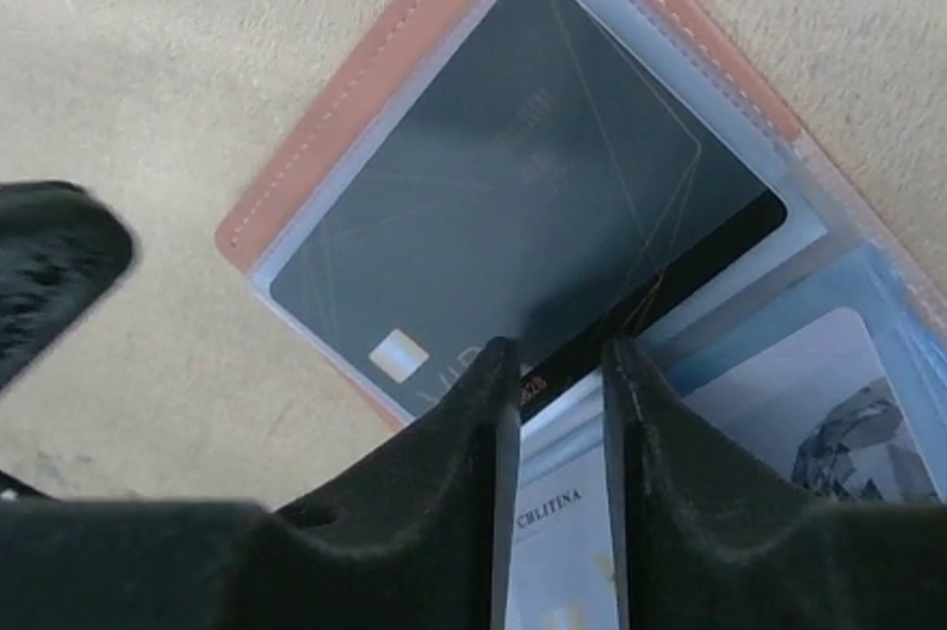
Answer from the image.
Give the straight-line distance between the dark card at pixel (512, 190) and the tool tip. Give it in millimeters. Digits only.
30
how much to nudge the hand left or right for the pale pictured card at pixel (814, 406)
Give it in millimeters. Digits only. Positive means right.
37
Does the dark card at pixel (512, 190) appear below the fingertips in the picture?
no
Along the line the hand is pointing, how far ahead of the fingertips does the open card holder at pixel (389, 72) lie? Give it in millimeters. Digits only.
37
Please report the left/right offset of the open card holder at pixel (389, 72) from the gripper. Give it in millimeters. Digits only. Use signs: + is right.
-30
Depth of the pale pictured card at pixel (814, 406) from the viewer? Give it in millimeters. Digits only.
125
